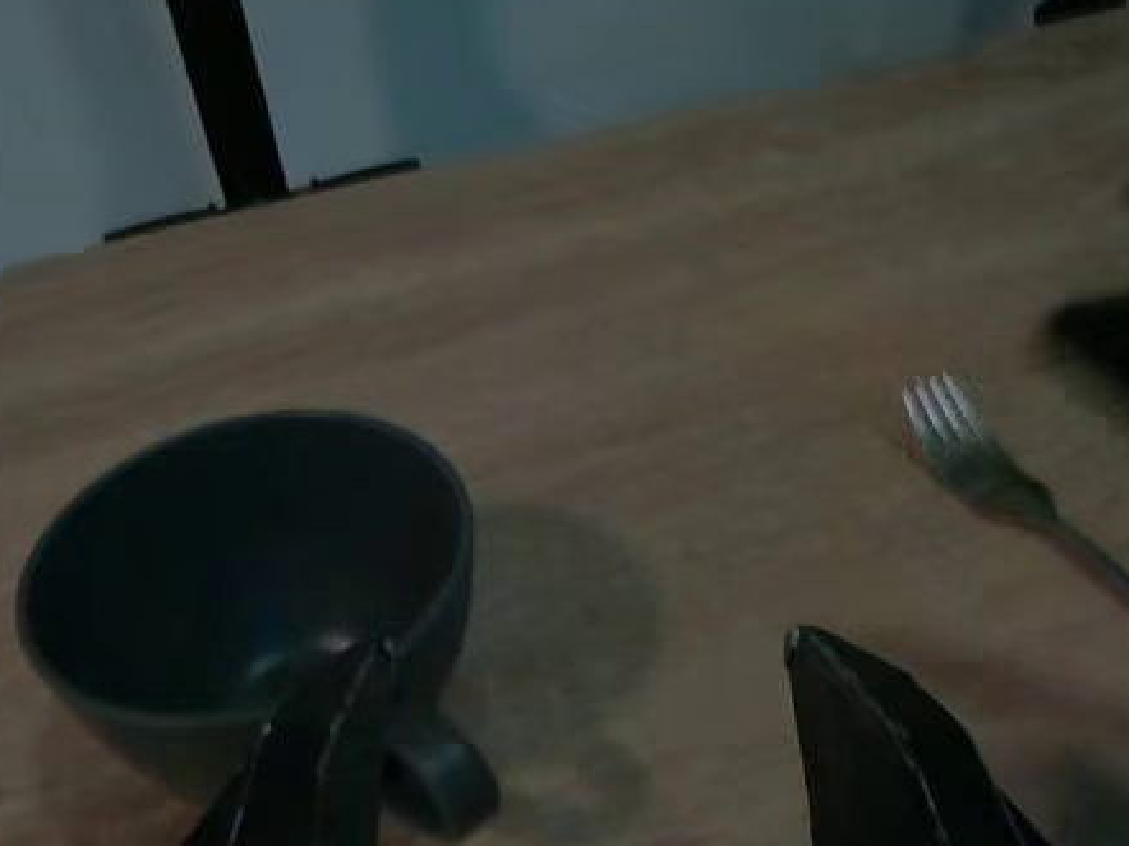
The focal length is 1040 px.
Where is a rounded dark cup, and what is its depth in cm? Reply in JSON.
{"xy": [256, 545], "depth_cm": 26.1}
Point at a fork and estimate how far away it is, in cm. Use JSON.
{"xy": [961, 448], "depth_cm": 31.8}
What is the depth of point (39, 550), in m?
0.23
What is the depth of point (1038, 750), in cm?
23.6
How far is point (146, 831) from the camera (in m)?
0.24
